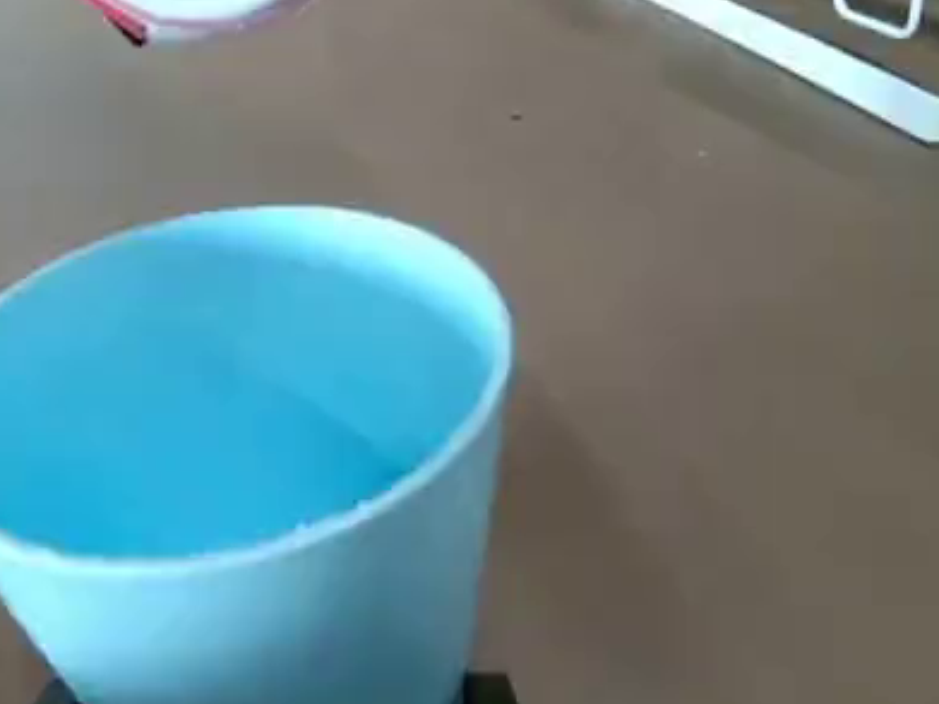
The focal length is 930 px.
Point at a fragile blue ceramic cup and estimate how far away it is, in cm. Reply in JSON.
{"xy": [226, 520], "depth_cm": 17.3}
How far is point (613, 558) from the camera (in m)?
0.191
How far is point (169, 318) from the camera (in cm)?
15.1
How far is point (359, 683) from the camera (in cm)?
11.5
